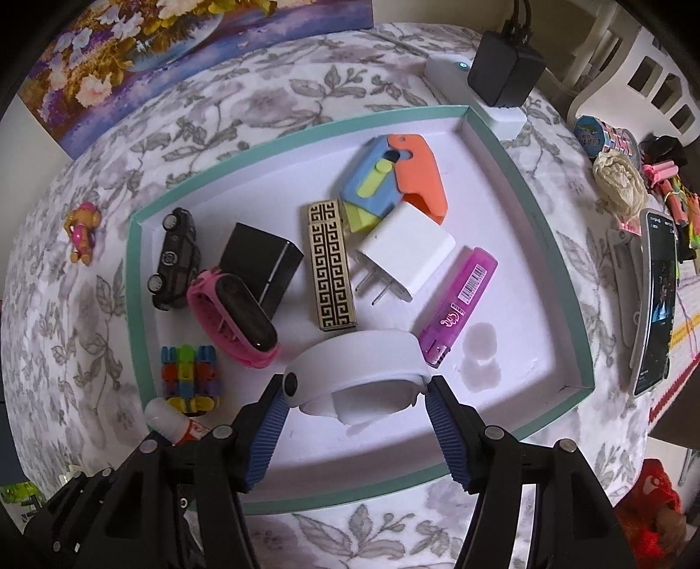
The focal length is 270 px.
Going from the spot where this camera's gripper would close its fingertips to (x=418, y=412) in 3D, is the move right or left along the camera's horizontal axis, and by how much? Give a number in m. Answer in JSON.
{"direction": "right", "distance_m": 0.038}

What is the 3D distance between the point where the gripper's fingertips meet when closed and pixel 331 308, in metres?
0.044

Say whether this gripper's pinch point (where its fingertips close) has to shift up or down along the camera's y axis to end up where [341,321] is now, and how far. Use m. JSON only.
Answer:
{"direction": "up", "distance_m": 0.030}

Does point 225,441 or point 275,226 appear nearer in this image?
point 225,441

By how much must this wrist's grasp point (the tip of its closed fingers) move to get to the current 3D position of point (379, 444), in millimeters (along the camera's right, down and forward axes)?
(14, 47, 22)

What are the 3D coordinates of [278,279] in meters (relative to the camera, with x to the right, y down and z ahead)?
(-0.043, -0.016, 0.147)

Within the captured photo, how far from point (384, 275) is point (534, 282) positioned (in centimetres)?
11.3

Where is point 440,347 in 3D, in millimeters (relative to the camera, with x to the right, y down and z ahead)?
(49, 22, 148)

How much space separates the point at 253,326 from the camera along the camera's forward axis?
0.417ft

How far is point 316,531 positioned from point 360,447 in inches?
3.13

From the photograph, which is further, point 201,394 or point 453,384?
point 453,384

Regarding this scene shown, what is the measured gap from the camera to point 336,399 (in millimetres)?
130

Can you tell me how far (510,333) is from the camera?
0.158 m

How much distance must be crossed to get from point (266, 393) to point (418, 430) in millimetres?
100

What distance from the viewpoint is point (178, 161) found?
0.634ft

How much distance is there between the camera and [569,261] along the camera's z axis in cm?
16.4

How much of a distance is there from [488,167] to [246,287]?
194 mm

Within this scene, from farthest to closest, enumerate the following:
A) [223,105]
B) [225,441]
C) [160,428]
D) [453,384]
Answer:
[223,105] > [453,384] > [160,428] > [225,441]

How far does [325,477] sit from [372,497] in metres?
0.041

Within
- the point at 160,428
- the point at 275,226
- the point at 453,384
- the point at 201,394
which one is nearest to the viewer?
the point at 160,428

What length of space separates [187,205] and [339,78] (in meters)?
0.195

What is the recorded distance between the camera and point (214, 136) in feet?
0.648

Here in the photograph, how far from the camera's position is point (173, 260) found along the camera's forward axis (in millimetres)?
146

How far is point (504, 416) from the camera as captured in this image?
0.150 m

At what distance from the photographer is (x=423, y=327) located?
0.161 m

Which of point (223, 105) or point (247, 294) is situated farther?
point (223, 105)

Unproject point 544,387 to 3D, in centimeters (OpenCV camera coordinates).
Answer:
(13.5, 5.6, 15.1)
